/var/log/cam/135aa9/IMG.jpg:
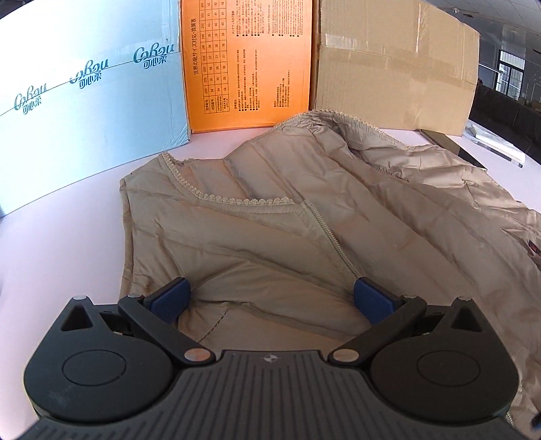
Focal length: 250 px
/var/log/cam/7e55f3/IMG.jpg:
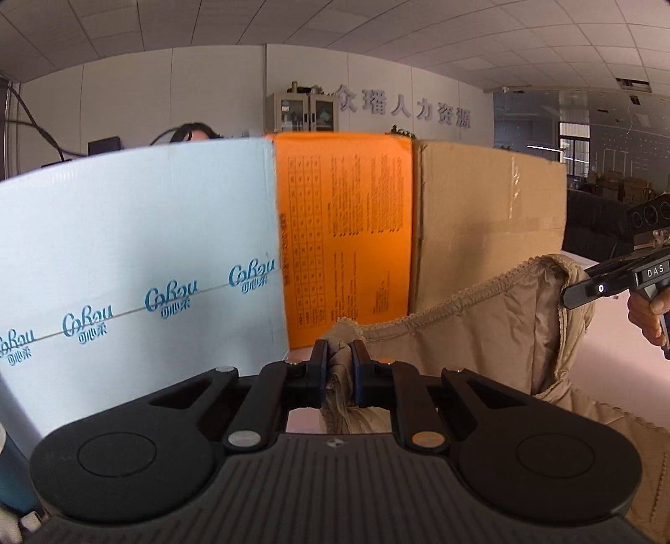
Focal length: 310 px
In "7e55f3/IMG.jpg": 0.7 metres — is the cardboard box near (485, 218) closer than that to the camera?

Yes.

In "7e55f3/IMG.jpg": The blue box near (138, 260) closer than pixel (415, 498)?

No.

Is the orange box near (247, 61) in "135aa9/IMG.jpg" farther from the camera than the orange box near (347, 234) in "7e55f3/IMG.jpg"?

No.

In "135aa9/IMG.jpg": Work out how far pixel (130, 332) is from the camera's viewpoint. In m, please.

0.082

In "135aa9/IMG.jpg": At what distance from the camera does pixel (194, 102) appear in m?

0.352

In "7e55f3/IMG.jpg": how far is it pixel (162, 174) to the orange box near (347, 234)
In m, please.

0.242

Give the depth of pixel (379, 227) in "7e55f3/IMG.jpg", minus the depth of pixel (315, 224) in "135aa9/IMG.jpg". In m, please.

0.238

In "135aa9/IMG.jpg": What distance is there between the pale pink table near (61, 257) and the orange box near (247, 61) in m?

0.352

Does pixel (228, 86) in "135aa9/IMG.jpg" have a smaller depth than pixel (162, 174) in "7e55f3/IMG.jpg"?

No.

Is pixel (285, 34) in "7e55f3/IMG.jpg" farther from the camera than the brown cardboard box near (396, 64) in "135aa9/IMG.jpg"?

Yes.

